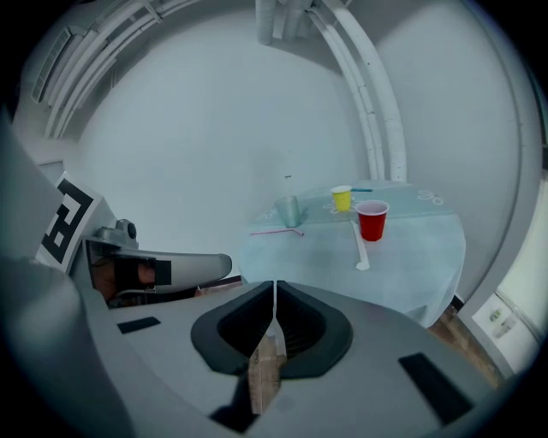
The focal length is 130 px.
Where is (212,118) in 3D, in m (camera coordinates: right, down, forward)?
(-0.451, -0.727, 0.752)

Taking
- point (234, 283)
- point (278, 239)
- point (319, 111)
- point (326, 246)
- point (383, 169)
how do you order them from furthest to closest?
point (234, 283) → point (319, 111) → point (383, 169) → point (278, 239) → point (326, 246)

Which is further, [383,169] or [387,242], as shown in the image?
[383,169]

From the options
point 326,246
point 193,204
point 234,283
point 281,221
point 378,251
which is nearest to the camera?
point 378,251

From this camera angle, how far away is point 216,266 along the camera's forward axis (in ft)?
0.366

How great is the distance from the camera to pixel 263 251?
371 mm

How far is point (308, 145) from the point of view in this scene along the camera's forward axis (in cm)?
85.8

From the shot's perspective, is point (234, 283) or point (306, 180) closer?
point (306, 180)

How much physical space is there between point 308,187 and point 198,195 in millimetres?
869

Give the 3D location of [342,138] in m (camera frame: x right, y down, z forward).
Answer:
(0.522, -0.616, 0.835)

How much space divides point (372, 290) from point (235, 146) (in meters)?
1.025

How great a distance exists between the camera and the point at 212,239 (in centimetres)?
107.0

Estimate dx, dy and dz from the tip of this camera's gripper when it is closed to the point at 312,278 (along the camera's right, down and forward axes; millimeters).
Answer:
(79, 64, 126)

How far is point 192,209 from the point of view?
970 millimetres

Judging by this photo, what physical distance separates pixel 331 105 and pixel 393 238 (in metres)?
1.053

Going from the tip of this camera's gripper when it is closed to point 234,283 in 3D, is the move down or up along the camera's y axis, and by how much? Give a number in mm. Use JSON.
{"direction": "down", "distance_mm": 633}

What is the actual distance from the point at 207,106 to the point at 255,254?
108.4 cm

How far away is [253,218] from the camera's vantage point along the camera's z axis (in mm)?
1021

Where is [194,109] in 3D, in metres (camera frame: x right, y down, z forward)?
(-0.600, -0.820, 0.706)

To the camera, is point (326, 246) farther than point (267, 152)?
No

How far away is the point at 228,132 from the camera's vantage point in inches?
31.50

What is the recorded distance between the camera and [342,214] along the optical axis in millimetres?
412

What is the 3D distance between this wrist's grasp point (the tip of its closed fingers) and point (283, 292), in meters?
0.023

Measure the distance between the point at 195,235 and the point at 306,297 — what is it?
122.3 cm

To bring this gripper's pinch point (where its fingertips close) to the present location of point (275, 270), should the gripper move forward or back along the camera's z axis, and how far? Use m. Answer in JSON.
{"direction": "forward", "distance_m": 0.179}

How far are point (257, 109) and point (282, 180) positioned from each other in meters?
0.548

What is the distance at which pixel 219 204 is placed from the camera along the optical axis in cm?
97.1
